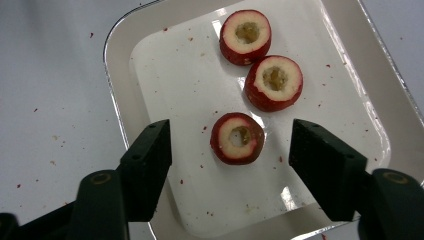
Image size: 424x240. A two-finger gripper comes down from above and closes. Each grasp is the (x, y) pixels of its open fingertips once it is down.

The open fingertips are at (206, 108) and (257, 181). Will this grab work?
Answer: Yes

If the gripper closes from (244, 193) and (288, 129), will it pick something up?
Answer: No

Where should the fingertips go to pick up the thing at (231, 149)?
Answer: [[197, 120], [277, 161]]

